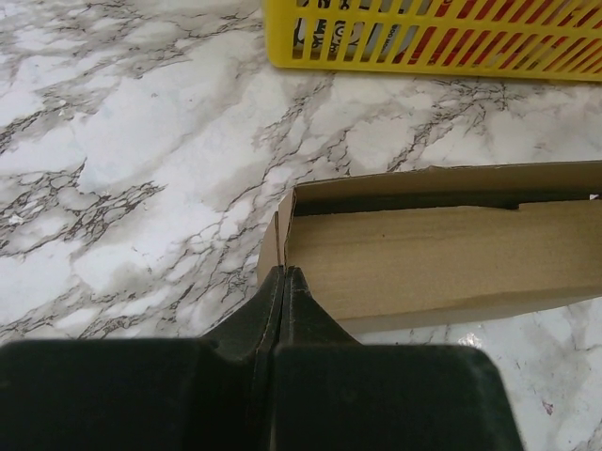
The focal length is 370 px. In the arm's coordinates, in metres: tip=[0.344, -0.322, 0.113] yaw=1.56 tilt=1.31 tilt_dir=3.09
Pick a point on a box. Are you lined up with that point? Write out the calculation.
Box: at (431, 246)
Spot straight below the gripper: (267, 320)
Offset right in the image ≈ 0.066 m
Offset up in the image ≈ 0.018 m
Image right, in the arm's axes = (cos(yaw), sin(yaw)) = (cos(1.56), sin(1.56)) = (0.011, 1.000)
Image up, in the arm's axes = (-sin(yaw), cos(yaw)) = (-1.000, 0.011)
Move = offset right × image right + offset up × image up = 0.066 × (0.011, 1.000) + 0.018 × (-1.000, 0.011) = (-0.017, 0.066) m
Target = tip + move = (0.344, -0.322) + (-0.017, 0.066) = (0.327, -0.256) m
Length of the move = √((-0.017)² + 0.066²) = 0.068 m
Lined up (within 0.02 m)? 0.068 ≥ 0.02, so no
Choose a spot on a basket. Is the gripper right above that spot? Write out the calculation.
Basket: at (548, 39)
Spot straight below the gripper: (267, 320)
Offset right in the image ≈ 0.220 m
Offset up in the image ≈ 0.226 m
Image right, in the arm's axes = (cos(yaw), sin(yaw)) = (cos(1.56), sin(1.56)) = (0.011, 1.000)
Image up, in the arm's axes = (-sin(yaw), cos(yaw)) = (-1.000, 0.011)
Move = offset right × image right + offset up × image up = 0.220 × (0.011, 1.000) + 0.226 × (-1.000, 0.011) = (-0.224, 0.222) m
Target = tip + move = (0.344, -0.322) + (-0.224, 0.222) = (0.120, -0.100) m
Length of the move = √((-0.224)² + 0.222²) = 0.315 m
Lined up (within 0.02 m)? 0.315 ≥ 0.02, so no
